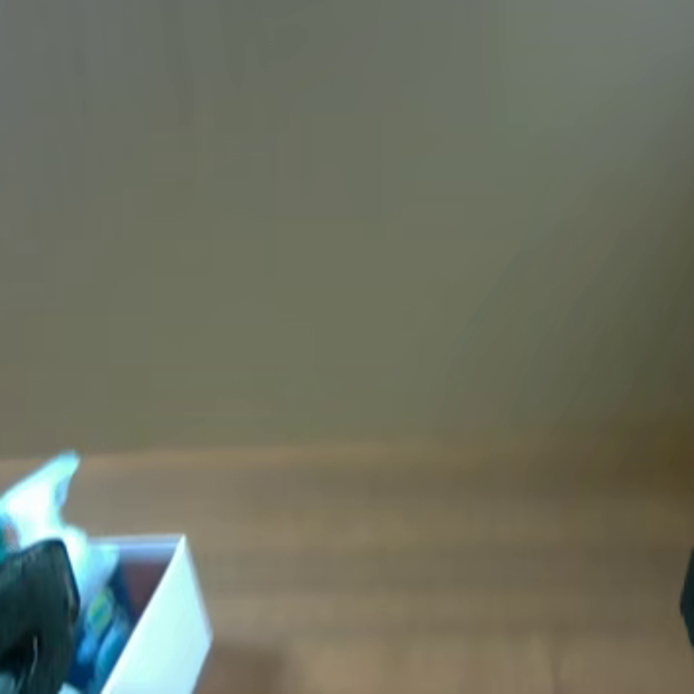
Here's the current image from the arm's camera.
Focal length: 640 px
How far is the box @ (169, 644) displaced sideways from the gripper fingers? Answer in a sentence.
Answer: The lateral offset of the box @ (169, 644) from the gripper fingertips is 14.1 centimeters left.
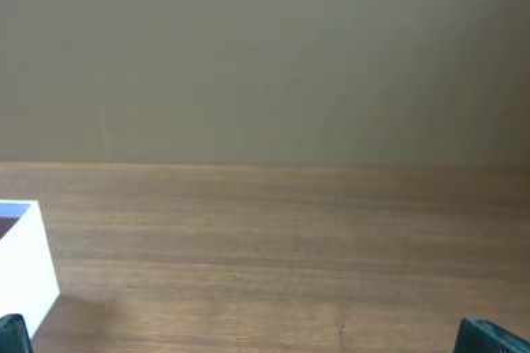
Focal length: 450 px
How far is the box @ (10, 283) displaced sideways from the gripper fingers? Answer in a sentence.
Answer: The lateral offset of the box @ (10, 283) from the gripper fingertips is 17.2 centimeters left.
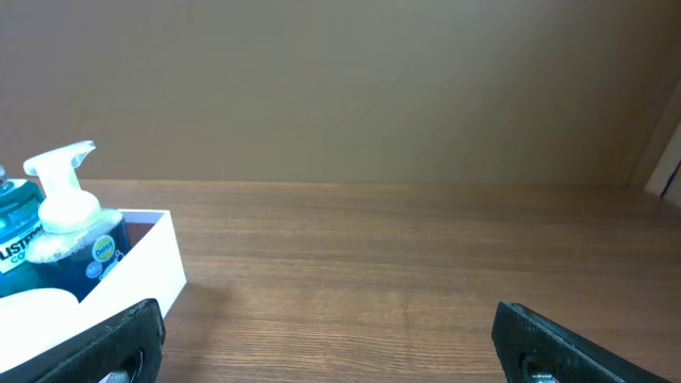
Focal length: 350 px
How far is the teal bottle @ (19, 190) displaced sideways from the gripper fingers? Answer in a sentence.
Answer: The lateral offset of the teal bottle @ (19, 190) from the gripper fingertips is 28.0 centimeters left.
